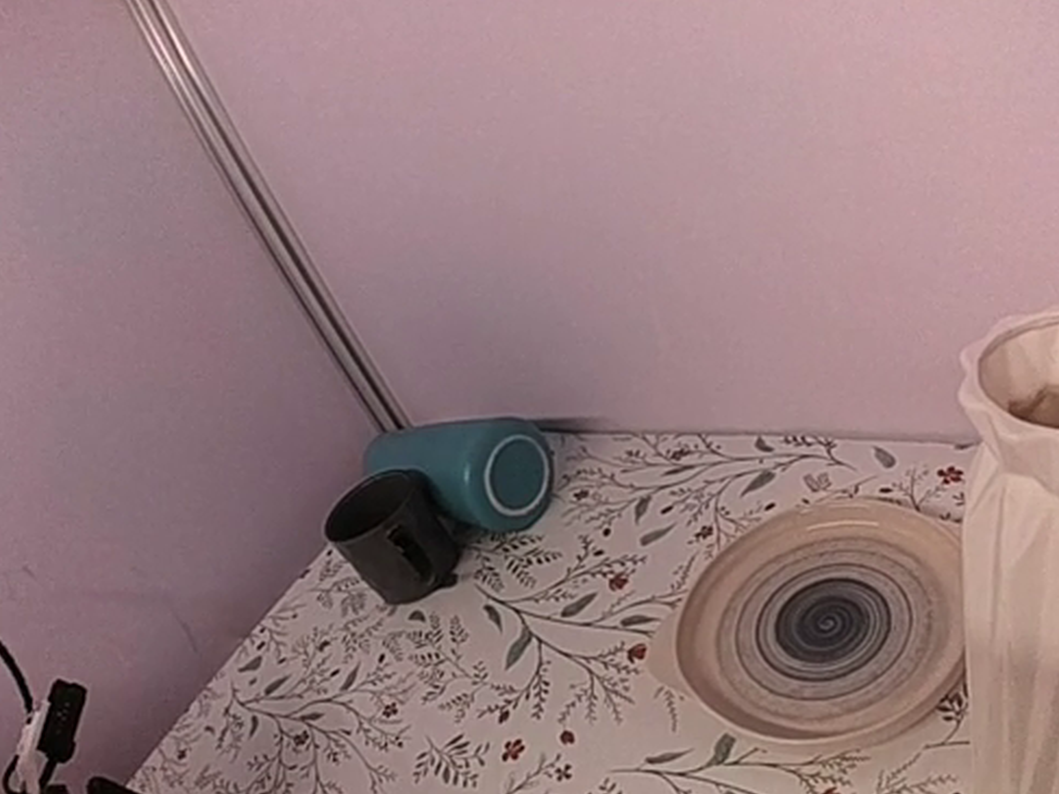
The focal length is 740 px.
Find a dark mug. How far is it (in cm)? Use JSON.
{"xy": [385, 527], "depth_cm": 57.4}
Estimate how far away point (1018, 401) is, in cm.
20.6
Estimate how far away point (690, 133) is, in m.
0.460
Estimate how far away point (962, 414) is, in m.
0.502
